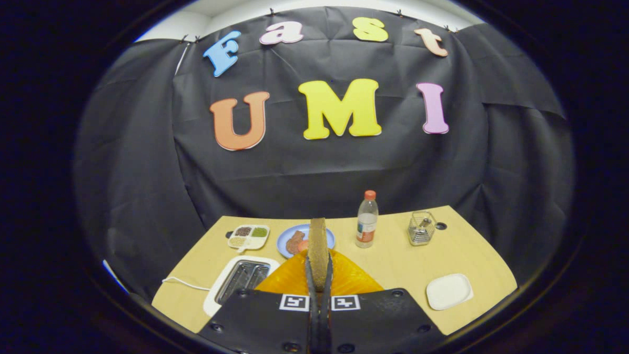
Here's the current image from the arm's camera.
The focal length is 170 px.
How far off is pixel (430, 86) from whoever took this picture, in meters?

Somewhere near 0.573 m.

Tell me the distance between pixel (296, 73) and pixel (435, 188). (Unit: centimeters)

Somewhere around 99.4 cm.

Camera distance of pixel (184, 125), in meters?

Maybe 0.686 m.

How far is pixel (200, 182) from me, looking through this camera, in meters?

Its depth is about 0.811 m.

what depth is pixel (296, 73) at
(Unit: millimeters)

It's about 644 mm away.

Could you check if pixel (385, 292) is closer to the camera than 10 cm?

Yes.

